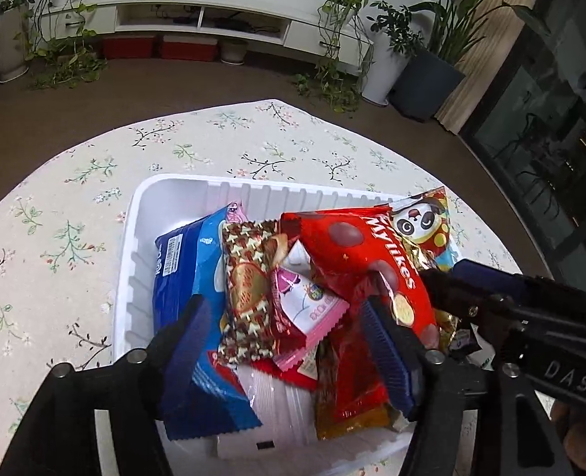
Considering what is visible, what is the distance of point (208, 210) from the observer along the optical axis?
0.221 m

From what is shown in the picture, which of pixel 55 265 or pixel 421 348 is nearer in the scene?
pixel 421 348

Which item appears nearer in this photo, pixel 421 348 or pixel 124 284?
pixel 421 348

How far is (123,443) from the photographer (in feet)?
0.133

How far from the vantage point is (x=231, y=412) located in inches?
4.57

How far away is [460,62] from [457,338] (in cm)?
256.8

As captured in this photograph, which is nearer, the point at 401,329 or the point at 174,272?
the point at 401,329

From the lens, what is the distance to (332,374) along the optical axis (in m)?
0.153

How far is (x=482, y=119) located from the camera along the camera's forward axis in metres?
2.138

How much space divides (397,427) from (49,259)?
28.7 centimetres

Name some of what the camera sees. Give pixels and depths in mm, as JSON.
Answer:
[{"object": "blue bag", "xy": [184, 264], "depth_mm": 153}, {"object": "pink-white pack", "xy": [307, 306], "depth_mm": 148}, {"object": "white plastic tray", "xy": [144, 232], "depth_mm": 177}, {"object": "gold-brown patterned pack", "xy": [248, 291], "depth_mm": 149}]

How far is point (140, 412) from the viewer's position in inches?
1.98

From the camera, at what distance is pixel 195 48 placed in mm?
1458

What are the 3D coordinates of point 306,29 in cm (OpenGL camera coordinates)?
(10.1, 137.0, -147.7)

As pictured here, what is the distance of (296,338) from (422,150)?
1931 mm

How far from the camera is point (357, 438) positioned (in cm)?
15.5

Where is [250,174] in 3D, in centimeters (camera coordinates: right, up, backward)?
(-4.2, 6.3, -27.0)

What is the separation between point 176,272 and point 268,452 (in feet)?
0.409
